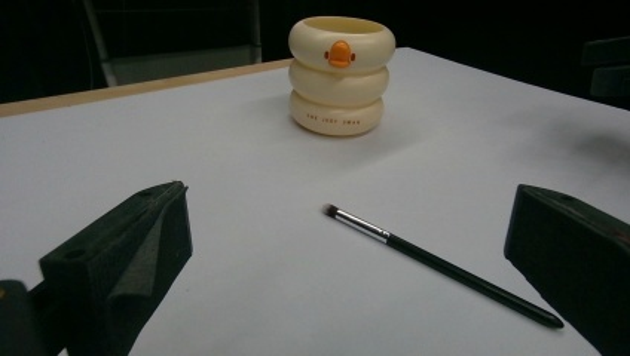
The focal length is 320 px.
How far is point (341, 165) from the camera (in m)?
0.293
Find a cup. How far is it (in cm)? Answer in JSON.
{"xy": [342, 48], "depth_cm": 27.4}
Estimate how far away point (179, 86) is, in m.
0.432
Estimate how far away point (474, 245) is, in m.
0.222
